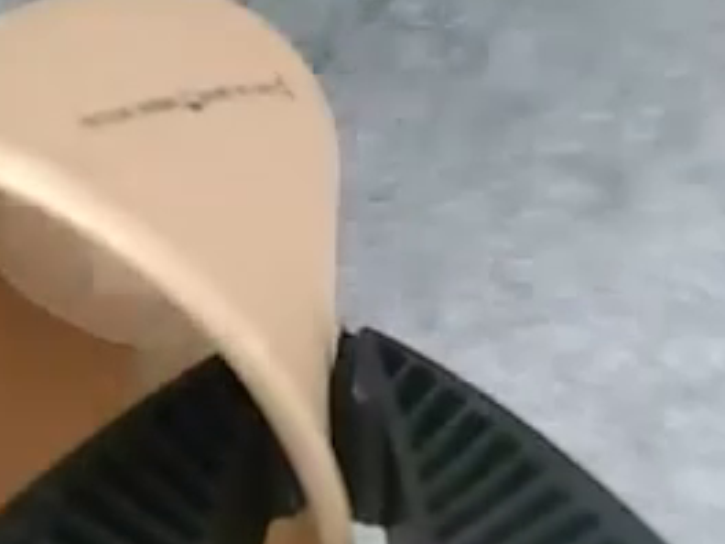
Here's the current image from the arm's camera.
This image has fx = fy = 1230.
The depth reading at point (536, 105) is 26 centimeters.
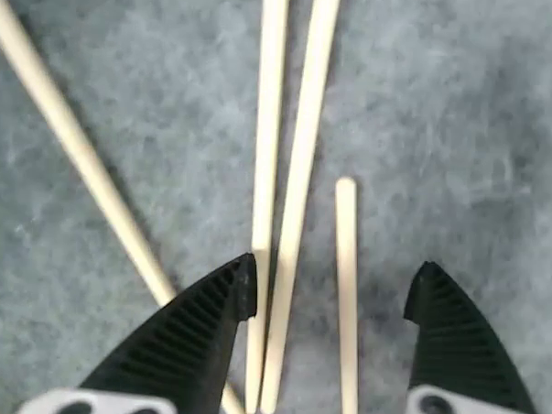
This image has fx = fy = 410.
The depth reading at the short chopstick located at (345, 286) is 13 centimeters.
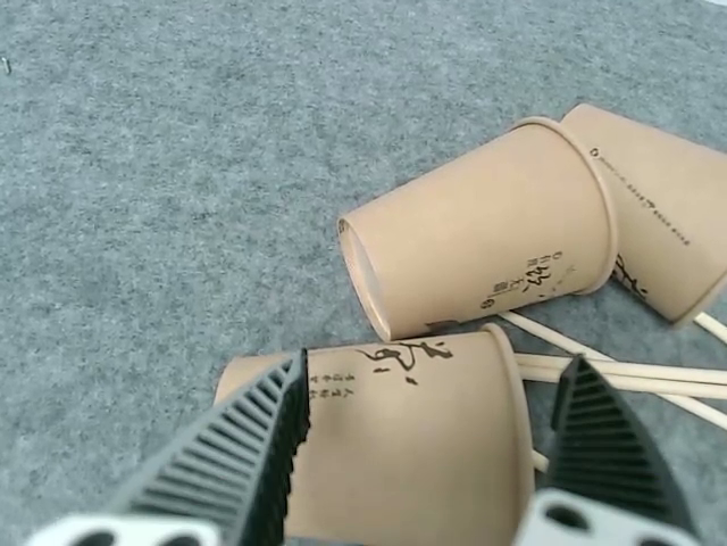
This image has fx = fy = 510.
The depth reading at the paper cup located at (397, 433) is 13 centimeters.
